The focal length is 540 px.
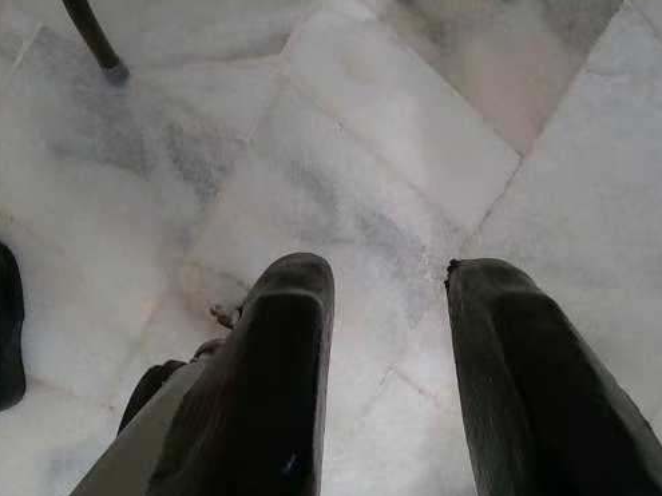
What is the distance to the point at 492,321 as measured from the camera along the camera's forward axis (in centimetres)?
7.0

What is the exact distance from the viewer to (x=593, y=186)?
650mm

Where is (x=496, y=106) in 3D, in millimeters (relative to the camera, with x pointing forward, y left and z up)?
(636, -199, 171)

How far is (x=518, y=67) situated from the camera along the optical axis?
632mm

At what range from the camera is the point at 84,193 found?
63.8 cm

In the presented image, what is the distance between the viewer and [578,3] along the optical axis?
0.63 meters

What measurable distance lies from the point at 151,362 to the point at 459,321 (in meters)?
0.62

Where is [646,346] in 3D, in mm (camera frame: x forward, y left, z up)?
(673, -404, -127)

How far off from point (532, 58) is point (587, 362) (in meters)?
0.65

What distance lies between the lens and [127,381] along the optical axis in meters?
0.66

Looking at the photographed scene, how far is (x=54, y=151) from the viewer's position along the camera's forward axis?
2.082 ft

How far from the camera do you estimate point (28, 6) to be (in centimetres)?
61.9

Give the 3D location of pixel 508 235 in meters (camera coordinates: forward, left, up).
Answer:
(0.654, -0.219, 0.015)

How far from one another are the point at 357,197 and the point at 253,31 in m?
0.23

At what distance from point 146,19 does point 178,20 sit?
36 mm

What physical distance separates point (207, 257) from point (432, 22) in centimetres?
38.5

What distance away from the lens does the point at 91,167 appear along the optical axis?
2.086 feet

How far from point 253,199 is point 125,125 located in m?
0.17
